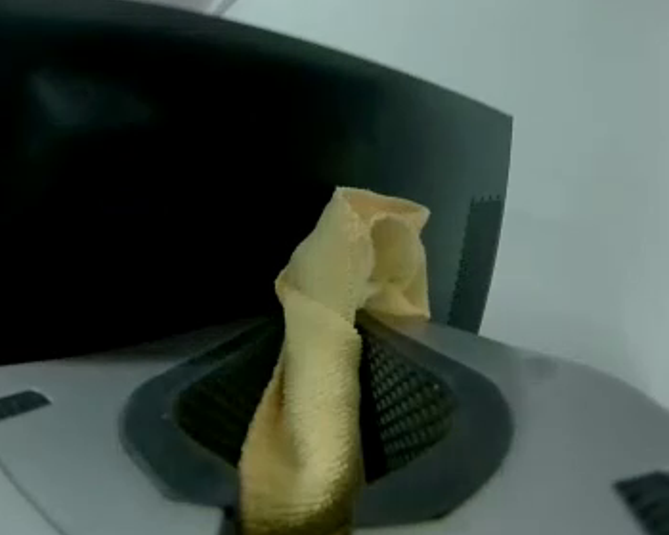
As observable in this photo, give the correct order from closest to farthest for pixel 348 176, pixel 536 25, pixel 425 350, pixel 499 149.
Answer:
pixel 425 350 < pixel 348 176 < pixel 499 149 < pixel 536 25

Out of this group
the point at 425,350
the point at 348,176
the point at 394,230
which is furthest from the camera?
the point at 348,176

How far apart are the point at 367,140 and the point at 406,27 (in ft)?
2.087

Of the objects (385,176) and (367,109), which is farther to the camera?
(385,176)

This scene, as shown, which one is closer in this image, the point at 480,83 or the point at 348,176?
the point at 348,176

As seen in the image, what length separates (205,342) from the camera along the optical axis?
0.269 ft

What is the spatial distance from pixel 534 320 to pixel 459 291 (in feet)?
1.084

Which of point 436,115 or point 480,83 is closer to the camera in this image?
point 436,115

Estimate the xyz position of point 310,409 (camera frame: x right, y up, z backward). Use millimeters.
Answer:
(-7, -48, -97)

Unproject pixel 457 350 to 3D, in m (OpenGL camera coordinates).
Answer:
(0.035, -0.025, -0.083)

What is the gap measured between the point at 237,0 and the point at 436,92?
1951 mm

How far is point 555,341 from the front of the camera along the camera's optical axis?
0.433 metres

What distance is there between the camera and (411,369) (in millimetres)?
82

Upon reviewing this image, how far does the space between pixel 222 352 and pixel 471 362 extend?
6.6 cm

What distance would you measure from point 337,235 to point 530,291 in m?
0.487

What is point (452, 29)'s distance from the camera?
0.436 metres

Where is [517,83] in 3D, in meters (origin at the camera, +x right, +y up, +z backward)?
(0.330, 0.298, -0.385)

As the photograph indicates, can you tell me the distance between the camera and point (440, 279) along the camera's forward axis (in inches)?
8.35

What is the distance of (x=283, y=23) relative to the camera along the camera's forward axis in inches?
34.61

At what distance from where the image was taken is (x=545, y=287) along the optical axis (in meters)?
0.435

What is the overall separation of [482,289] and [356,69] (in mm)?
228

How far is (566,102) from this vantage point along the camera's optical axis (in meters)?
0.337

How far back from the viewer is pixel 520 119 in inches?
15.81
